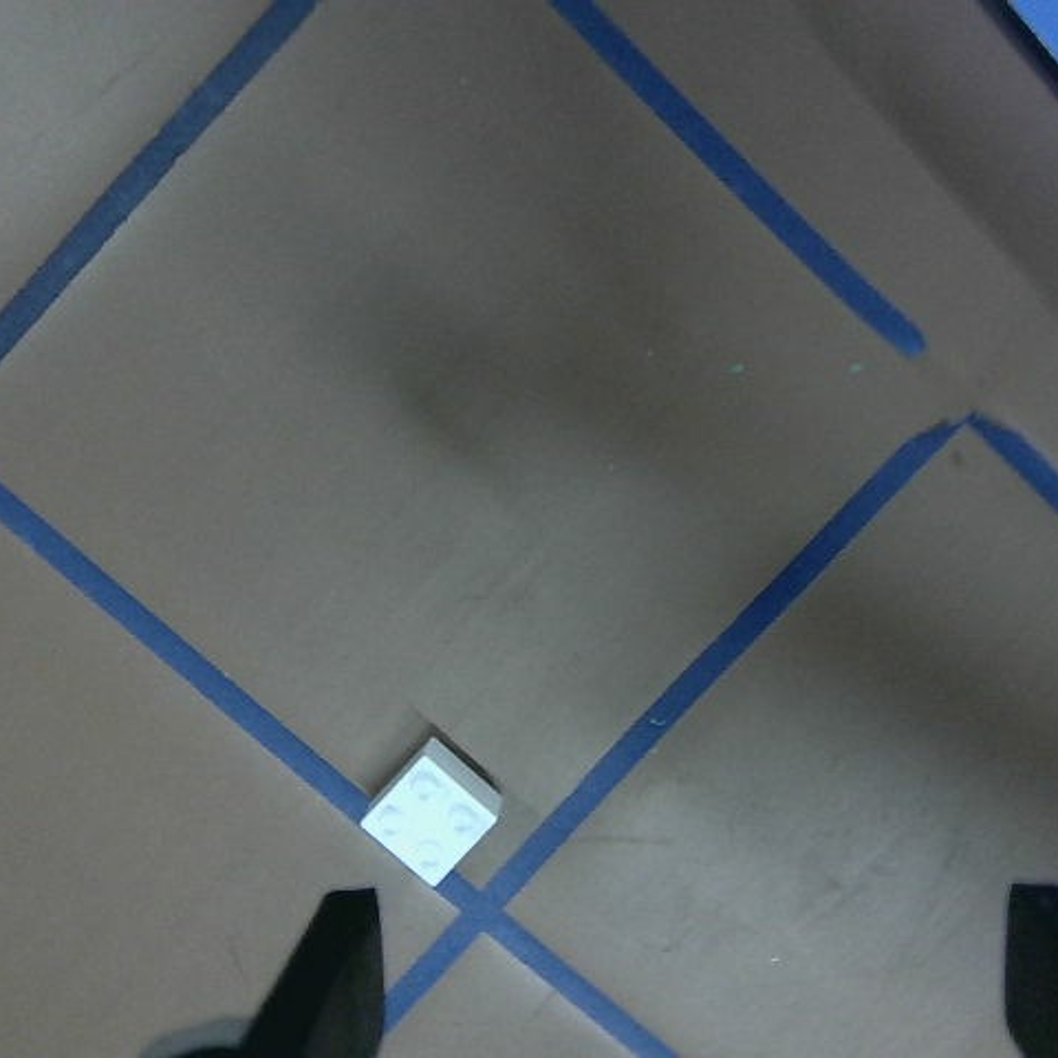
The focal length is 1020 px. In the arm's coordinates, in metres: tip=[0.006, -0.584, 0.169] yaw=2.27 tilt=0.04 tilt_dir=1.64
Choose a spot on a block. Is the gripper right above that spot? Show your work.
Block: pixel (439, 805)
Going straight down, the gripper lands at: (638, 636)
Error right in the image ≈ -0.067 m
Error up in the image ≈ -0.056 m
Image right, in the arm's axes = (cos(yaw), sin(yaw)) = (cos(2.27), sin(2.27)) = (-0.644, 0.765)
Image up, in the arm's axes = (-sin(yaw), cos(yaw)) = (-0.765, -0.644)
Move = error right × image right + error up × image up = -0.067 × (-0.644, 0.765) + (-0.056) × (-0.765, -0.644) = (0.086, -0.015) m
New position = tip + move = (0.006, -0.584) + (0.086, -0.015) = (0.092, -0.599) m
Distance to move = √(0.086² + (-0.015)²) = 0.087 m
Lined up (within 0.02 m)? 0.087 ≥ 0.02, so no
